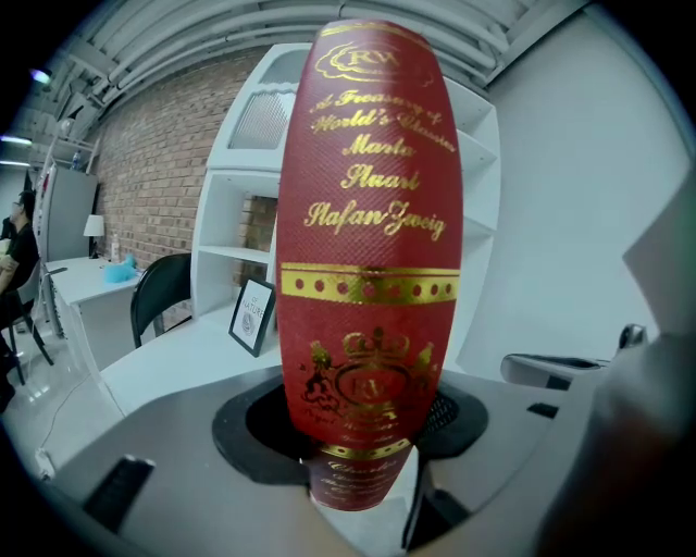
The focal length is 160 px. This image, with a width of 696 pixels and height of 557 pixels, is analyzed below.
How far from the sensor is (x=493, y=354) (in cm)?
63.9

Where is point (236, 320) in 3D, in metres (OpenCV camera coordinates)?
(-0.352, 0.126, 0.448)

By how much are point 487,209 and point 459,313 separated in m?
0.427

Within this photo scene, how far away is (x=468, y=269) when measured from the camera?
0.587m

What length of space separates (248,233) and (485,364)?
4.532 feet

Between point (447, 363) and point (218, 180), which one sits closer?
point (218, 180)

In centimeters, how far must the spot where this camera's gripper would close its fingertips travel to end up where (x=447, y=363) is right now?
63.7

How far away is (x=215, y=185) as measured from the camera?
0.406 meters

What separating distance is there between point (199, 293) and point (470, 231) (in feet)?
3.314

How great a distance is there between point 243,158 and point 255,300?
1.393 ft

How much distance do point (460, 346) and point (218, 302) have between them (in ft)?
3.199

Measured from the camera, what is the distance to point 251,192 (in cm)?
55.1

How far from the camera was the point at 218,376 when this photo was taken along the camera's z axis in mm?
288

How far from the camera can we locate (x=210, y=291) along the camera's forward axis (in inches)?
19.88

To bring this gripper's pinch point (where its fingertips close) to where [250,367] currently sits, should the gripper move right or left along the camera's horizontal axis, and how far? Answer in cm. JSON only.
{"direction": "left", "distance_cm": 26.0}

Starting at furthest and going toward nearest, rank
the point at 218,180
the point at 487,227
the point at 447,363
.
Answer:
the point at 447,363 > the point at 487,227 > the point at 218,180

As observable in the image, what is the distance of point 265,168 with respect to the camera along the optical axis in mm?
383

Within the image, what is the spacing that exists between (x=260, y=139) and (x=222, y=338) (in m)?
0.627

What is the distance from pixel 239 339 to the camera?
42.5 cm

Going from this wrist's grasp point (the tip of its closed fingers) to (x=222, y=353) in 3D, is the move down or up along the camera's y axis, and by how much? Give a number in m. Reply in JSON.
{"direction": "down", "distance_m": 0.147}

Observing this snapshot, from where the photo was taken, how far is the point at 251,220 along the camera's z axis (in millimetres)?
693

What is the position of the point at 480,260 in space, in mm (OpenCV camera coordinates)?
(499, -75, 529)

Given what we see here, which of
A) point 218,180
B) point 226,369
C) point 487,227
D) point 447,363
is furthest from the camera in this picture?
point 447,363

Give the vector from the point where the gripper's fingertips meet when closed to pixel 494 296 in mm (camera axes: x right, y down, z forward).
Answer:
(773, 34, 606)

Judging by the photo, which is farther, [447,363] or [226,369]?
[447,363]

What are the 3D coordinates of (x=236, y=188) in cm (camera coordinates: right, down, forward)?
(-43.4, -35.4, 51.4)
